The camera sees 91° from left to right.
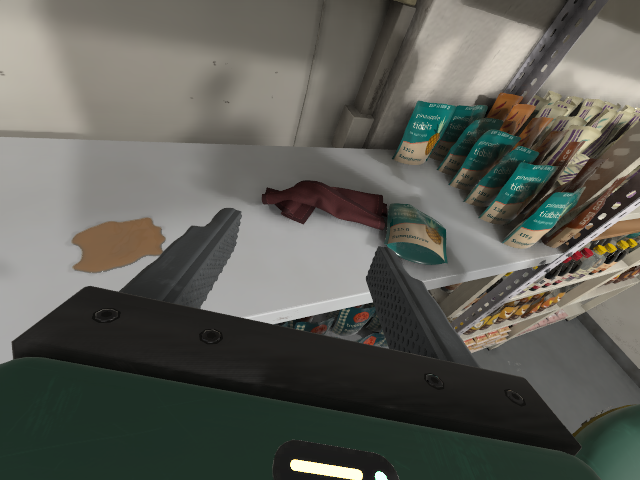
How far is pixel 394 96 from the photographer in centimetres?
55.5

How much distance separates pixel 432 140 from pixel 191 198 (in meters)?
0.448

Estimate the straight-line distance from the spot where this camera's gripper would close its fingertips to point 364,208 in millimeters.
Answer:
305

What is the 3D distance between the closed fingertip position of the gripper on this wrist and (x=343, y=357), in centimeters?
11.8

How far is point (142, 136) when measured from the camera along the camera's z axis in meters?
0.518

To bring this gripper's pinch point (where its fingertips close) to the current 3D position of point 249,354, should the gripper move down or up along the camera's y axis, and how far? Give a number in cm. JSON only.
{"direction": "down", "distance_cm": 1.9}

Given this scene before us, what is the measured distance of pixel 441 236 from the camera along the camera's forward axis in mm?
468

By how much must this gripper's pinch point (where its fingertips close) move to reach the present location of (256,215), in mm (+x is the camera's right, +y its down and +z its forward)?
(-77, -37, 233)

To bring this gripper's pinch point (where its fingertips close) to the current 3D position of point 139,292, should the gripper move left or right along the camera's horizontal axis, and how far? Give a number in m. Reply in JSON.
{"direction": "left", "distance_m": 0.043}

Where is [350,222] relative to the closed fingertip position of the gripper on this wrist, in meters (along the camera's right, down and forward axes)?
(0.053, -0.030, 0.276)

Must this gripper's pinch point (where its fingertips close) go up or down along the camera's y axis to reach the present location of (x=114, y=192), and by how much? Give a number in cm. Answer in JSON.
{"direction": "up", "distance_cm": 6.1}

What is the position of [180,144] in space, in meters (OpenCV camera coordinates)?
(-0.210, -0.143, 0.471)

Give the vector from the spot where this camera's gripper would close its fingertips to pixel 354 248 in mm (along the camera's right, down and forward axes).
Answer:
(55, 8, 243)

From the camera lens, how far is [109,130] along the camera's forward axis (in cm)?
49.3

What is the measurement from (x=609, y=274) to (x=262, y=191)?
5.625 feet

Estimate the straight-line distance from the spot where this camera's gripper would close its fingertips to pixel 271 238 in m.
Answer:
0.221

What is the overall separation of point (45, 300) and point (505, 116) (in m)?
0.789

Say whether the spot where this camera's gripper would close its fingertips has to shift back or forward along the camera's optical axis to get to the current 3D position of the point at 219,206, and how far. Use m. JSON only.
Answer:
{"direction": "forward", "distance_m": 0.225}

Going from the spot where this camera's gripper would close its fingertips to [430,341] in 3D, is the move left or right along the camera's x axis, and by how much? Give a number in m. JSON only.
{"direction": "right", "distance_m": 0.045}

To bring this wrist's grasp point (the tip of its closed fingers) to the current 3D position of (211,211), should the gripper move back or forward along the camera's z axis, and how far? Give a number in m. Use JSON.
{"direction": "forward", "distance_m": 0.216}
